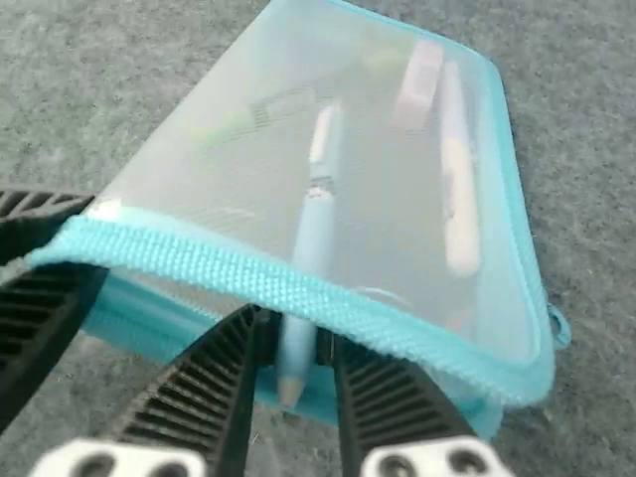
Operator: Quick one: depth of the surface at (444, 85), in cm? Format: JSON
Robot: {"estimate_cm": 21.9}
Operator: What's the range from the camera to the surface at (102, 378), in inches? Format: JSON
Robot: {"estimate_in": 7.1}
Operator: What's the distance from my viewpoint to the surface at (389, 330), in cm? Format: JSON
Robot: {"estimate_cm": 9.8}
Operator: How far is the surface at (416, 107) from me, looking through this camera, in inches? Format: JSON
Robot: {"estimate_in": 8.3}
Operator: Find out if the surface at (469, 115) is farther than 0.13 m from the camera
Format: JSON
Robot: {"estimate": true}
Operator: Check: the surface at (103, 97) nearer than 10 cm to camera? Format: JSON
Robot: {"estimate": false}
